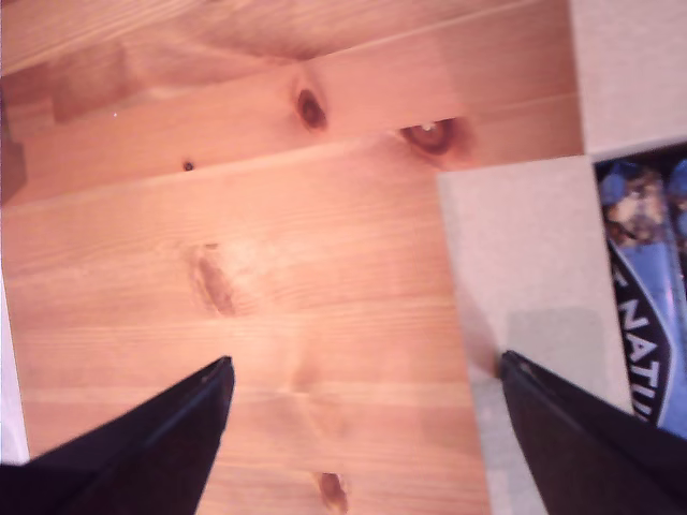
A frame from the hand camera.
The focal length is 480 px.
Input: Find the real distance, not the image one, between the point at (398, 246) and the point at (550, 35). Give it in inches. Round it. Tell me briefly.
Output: ~5 in
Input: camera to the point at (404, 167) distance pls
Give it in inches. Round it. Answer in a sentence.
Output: It's 10 in away.
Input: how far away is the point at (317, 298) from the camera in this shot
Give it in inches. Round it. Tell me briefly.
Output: Roughly 11 in from the viewpoint.
